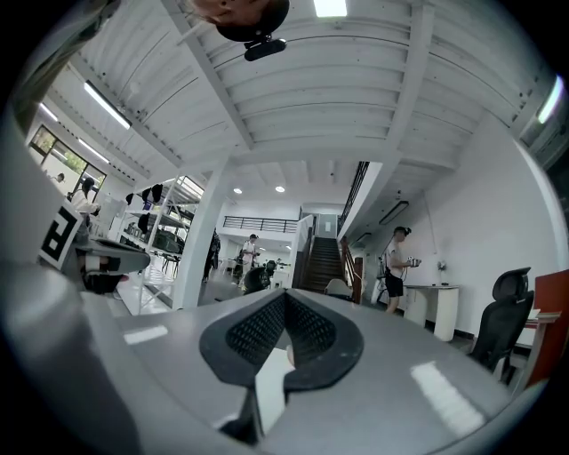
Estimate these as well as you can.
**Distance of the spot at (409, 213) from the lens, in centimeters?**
252.9 cm.

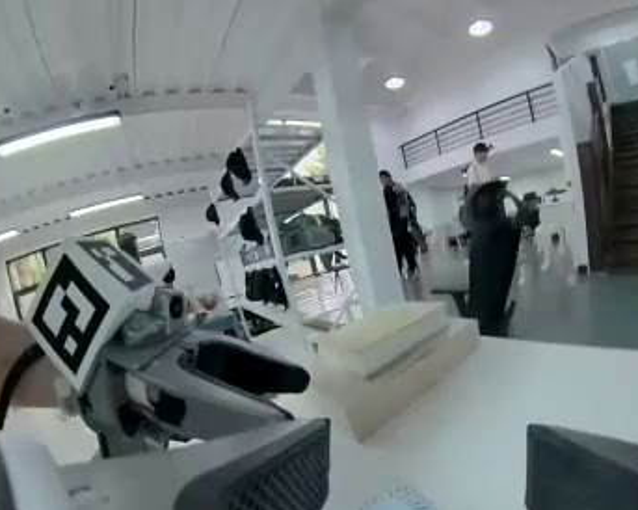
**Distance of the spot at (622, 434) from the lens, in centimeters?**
14.1 cm.

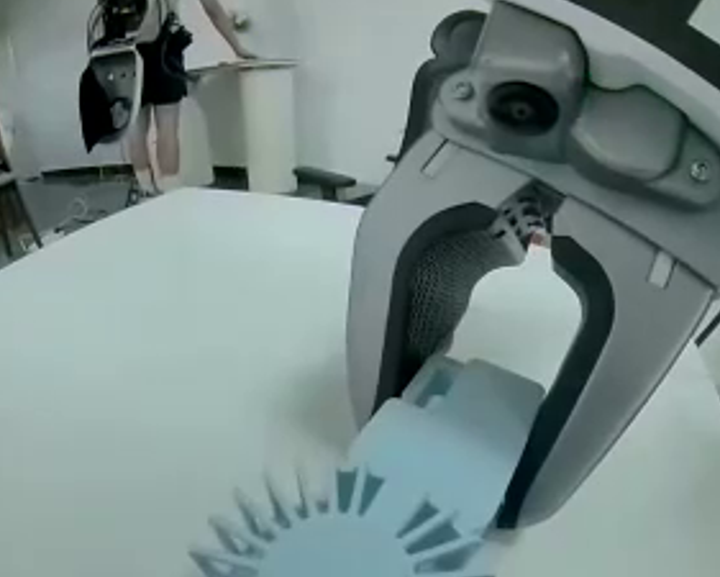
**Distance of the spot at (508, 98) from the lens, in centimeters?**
12.8 cm.

